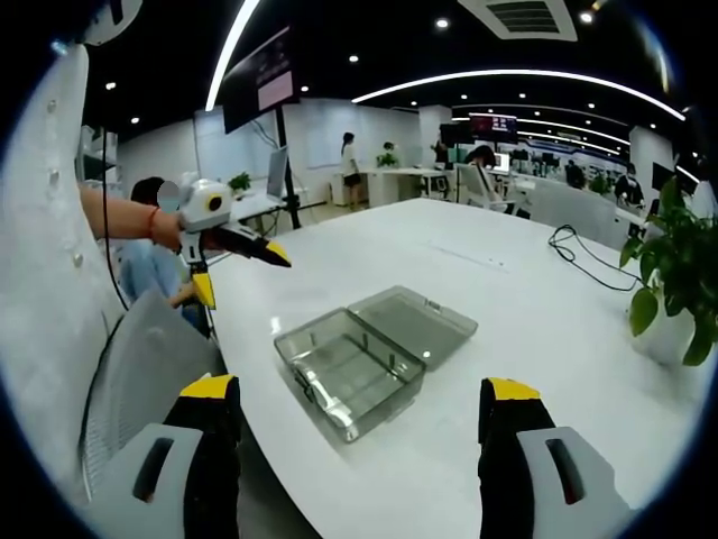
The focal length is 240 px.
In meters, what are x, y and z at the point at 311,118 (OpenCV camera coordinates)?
(-1.087, -3.521, 4.459)

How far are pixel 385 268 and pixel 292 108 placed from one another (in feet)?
17.543

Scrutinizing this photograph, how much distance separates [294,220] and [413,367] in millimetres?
1006

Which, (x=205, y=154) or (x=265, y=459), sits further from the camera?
(x=205, y=154)

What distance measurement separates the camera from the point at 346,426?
178mm

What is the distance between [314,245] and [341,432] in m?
0.591

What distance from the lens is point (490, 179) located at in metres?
1.721

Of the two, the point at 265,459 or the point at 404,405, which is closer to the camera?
the point at 265,459

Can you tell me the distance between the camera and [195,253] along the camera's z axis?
24.9 centimetres

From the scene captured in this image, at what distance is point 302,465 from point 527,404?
21.0cm

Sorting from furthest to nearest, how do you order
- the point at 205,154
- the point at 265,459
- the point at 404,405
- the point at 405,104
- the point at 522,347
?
the point at 405,104, the point at 205,154, the point at 522,347, the point at 404,405, the point at 265,459

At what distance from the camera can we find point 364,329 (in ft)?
1.040

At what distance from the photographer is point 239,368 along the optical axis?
0.975 ft

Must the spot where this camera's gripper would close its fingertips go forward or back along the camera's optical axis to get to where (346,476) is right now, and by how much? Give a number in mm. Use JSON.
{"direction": "forward", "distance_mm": 39}

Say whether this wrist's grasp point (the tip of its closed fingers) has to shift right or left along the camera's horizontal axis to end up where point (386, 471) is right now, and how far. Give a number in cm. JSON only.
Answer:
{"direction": "right", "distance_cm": 2.2}

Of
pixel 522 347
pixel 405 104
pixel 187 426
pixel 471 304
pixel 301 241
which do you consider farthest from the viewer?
pixel 405 104

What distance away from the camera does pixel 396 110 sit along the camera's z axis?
5379 mm

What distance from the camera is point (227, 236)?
0.320 meters

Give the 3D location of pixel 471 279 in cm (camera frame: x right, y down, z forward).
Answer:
(24.0, 1.0, 46.7)

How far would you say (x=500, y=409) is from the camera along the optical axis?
3.63 inches

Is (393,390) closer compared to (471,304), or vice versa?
(393,390)

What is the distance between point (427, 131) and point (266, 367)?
6590 mm

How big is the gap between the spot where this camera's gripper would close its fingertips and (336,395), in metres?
0.158

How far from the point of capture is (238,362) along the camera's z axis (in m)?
0.310

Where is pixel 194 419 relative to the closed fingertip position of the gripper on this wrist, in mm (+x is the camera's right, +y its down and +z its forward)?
(-88, 12, -43)

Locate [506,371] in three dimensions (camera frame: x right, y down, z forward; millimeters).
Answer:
(194, 128, 250)

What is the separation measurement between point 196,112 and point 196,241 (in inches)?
213.29
